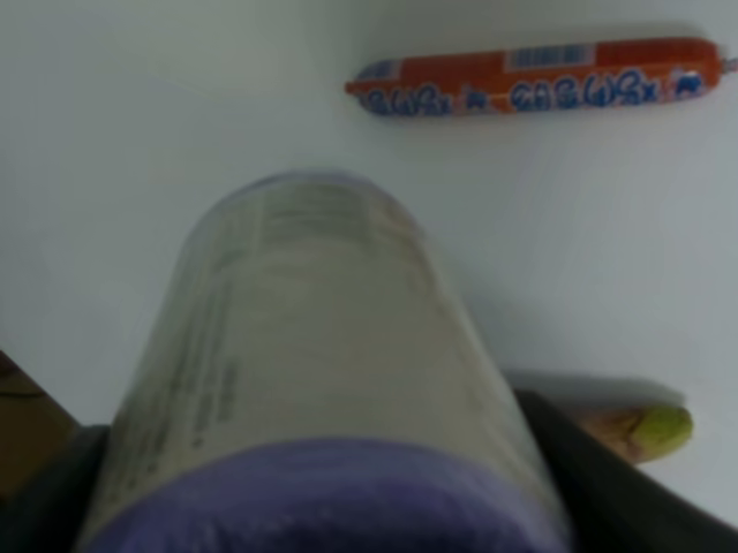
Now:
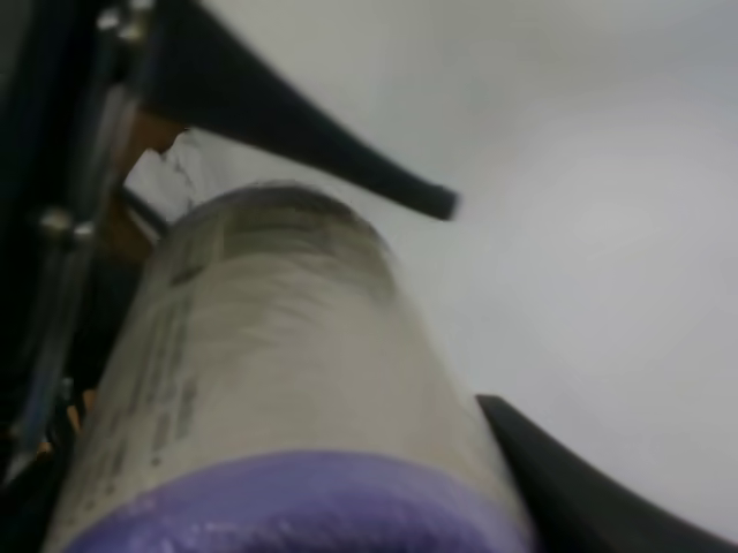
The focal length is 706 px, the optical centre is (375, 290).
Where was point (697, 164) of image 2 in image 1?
[224, 63]
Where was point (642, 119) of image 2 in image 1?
[170, 33]
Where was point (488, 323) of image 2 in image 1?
[109, 267]
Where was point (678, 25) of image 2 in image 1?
out of view
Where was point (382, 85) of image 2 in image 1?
out of view
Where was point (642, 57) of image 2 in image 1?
out of view
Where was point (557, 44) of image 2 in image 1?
out of view
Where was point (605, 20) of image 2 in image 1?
out of view
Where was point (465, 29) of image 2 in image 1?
out of view
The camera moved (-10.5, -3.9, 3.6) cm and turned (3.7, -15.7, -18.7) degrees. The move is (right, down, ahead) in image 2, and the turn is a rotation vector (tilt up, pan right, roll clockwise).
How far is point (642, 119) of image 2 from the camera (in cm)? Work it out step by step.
Match in image 1: (170, 33)
Lens distortion: small
Without the rotation = (170, 33) rotated by (-3.7, 15.7, 18.7) degrees = (449, 70)
Shift in x = 449 - 642 = -193 px
Pixels from centre = 449 - 375 = 74 px
Depth = (focal length * move right - pixels from centre * move ahead) / shift = (706 * (-10.5) - 74 * 3.6) / (-193) = (-7413 - 266.4) / (-193) = -7679.4 / (-193) = 39.8 cm
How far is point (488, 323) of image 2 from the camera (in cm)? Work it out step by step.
Match in image 1: (109, 267)
Lens distortion: small
Without the rotation = (109, 267) rotated by (-3.7, 15.7, 18.7) degrees = (324, 263)
Shift in x = 324 - 488 = -164 px
Pixels from centre = 324 - 375 = -51 px
Depth = (focal length * move right - pixels from centre * move ahead) / shift = (706 * (-10.5) - (-51) * 3.6) / (-164) = (-7413 - (-183.6)) / (-164) = -7229.4 / (-164) = 44.1 cm
